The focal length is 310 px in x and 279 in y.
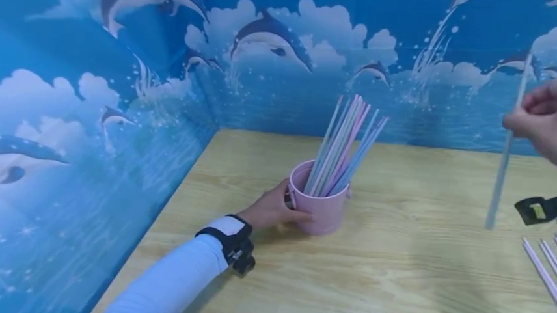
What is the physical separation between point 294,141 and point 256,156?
4.68 inches

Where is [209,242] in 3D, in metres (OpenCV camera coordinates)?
(-0.090, 0.124, 0.396)

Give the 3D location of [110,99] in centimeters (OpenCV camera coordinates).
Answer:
(-26.6, -9.9, 51.9)

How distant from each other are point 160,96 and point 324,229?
0.394 metres

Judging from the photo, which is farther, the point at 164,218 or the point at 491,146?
the point at 491,146

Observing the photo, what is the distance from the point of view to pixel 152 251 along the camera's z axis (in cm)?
51.1

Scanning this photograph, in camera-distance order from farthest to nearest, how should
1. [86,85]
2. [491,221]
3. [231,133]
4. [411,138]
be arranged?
[231,133]
[411,138]
[86,85]
[491,221]

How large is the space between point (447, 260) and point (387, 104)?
337mm

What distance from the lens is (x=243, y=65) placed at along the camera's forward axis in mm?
633

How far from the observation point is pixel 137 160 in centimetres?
56.2

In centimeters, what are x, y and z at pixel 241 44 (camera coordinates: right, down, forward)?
(-6.6, -22.4, 59.2)

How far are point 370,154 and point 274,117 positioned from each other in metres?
0.239

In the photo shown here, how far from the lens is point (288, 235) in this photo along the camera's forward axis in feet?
1.726

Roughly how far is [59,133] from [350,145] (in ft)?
1.338

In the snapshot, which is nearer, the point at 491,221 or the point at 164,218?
the point at 491,221

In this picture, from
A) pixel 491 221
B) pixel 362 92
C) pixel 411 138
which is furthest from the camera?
pixel 411 138

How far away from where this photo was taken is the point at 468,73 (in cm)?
52.5

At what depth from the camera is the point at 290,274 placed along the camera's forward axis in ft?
1.524

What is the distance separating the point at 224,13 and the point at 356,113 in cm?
29.1

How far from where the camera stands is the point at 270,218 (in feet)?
1.531

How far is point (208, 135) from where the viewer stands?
756 millimetres

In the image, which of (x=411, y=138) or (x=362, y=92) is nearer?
(x=362, y=92)

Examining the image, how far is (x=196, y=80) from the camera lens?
0.662 meters
